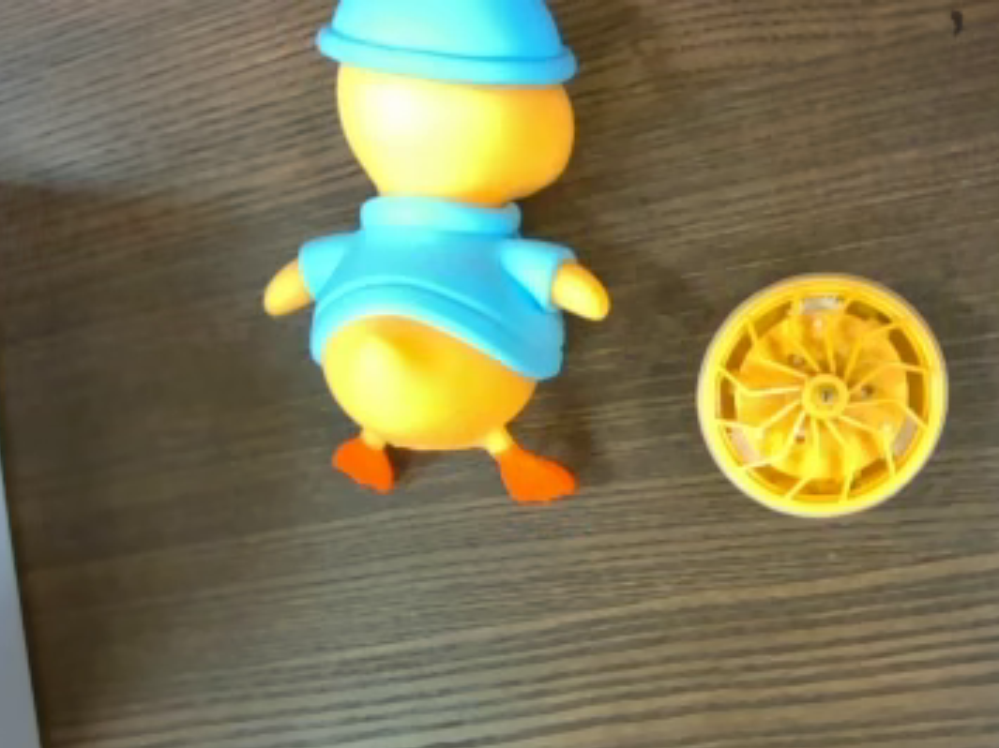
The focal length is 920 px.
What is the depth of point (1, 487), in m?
0.261
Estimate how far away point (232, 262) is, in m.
0.243
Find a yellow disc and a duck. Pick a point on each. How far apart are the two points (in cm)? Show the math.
Yellow disc: pixel (825, 369), depth ≈ 19.1 cm
Duck: pixel (443, 296), depth ≈ 18.7 cm
Difference across the image ≈ 8.1 cm
Depth difference = 19.1 - 18.7 = 0.4 cm
Total distance = √(difference across the image² + depth difference²) = √(8.1² + 0.4²) = 8.1 cm
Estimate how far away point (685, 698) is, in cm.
23.2
